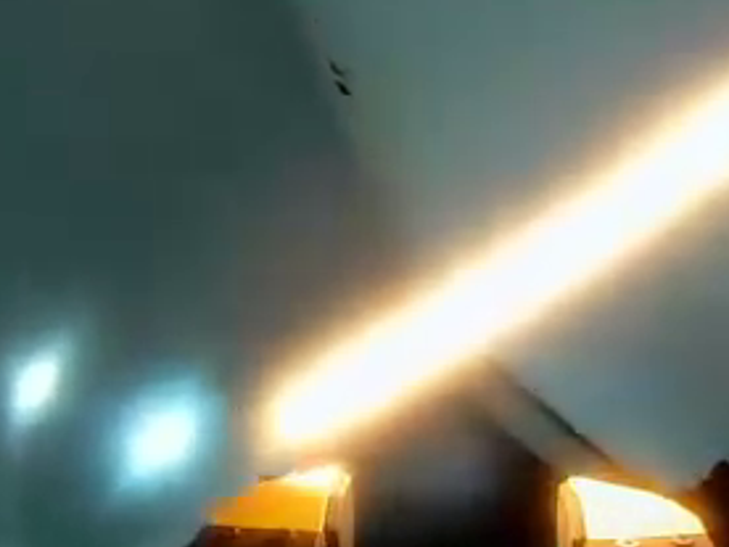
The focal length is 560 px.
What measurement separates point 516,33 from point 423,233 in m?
1.39

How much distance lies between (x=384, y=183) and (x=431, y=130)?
719 millimetres

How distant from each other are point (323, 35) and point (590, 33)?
1.06m

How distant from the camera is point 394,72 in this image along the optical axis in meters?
1.45

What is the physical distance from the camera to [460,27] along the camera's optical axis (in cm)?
105.2

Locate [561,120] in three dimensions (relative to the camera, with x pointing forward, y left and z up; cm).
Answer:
(101.8, -38.0, 29.9)

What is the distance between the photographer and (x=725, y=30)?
560 mm

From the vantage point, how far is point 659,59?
69.7cm

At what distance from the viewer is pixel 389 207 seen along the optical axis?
2423 mm

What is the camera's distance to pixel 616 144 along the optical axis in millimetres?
931

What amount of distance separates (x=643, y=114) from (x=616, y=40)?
14.2 centimetres

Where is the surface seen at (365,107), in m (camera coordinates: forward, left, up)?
(1.819, 0.004, 0.553)

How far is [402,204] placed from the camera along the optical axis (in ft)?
7.32

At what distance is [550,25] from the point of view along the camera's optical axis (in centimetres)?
83.7

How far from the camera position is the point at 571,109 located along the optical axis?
965 millimetres

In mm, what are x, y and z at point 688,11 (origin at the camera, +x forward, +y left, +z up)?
(589, -417, 344)
